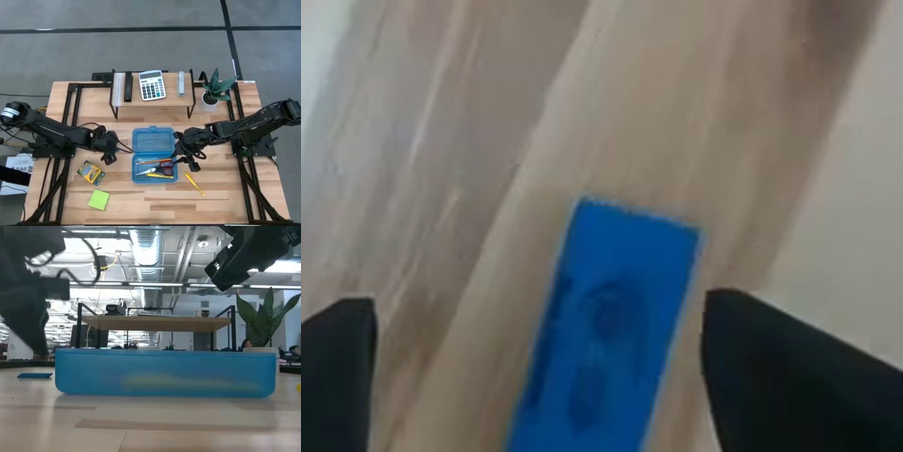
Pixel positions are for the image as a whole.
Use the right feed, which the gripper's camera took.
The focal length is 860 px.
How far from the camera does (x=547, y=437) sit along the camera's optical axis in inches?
5.41

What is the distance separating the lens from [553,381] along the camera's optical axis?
138 mm

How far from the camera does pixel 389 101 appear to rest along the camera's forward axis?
140 millimetres

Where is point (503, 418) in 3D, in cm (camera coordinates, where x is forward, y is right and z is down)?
(14.0, -1.7, 3.1)

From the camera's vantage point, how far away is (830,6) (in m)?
0.148

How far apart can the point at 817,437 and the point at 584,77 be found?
0.077 meters

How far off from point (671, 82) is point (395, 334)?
6.2 cm

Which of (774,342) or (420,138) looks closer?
(774,342)

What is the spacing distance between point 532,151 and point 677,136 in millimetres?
24

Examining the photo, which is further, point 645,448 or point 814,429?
point 645,448

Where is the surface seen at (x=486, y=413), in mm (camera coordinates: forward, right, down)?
(140, -19, 30)

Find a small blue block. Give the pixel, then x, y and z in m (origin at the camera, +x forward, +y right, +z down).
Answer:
(600, 363), at (0.138, -0.001, 0.022)

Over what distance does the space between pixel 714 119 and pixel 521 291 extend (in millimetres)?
43

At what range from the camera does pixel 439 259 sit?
0.140m

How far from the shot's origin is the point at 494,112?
0.465 feet

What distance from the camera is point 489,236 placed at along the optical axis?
0.141 meters

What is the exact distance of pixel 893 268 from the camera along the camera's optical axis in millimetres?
148
